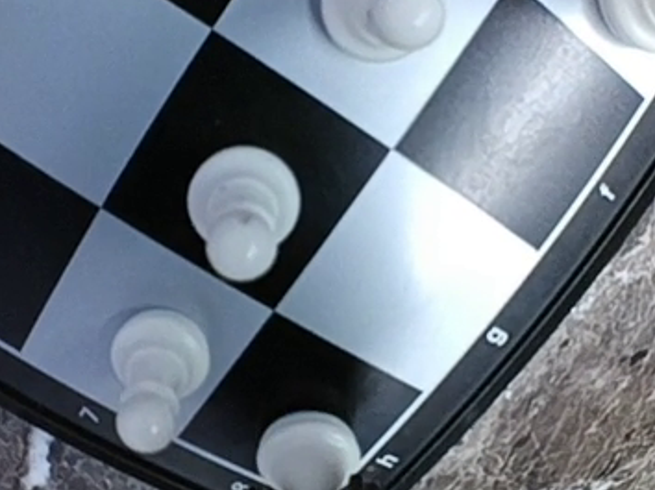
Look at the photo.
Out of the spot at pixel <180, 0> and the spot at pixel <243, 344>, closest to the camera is the spot at pixel <180, 0>.
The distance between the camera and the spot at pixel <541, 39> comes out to 4 in.
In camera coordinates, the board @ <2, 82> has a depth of 3 in.
